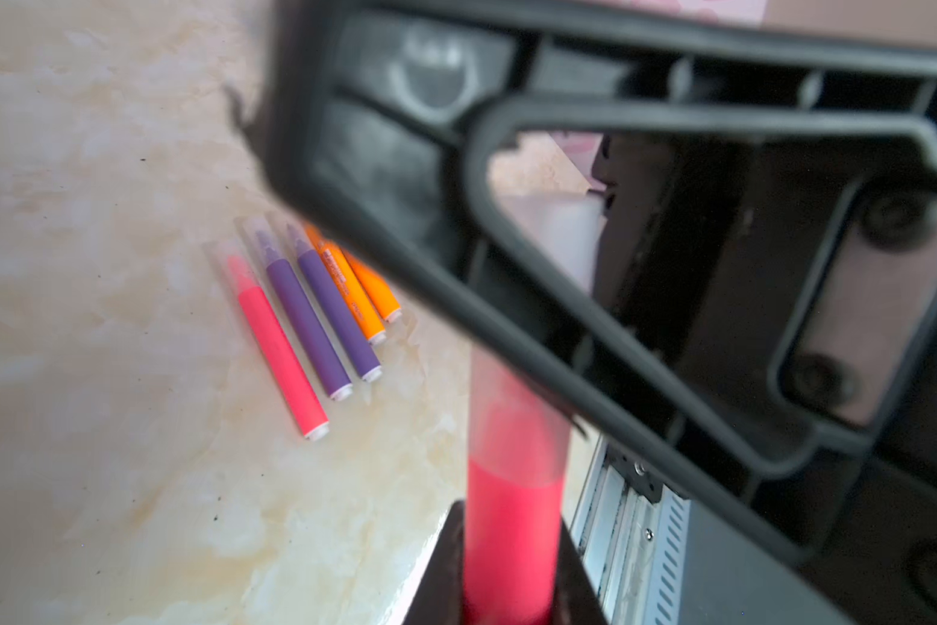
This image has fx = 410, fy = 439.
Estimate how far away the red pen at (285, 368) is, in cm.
26.2
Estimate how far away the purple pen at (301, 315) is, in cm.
28.3
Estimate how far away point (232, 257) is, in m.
0.27
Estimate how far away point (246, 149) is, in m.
0.31
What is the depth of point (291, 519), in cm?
22.8
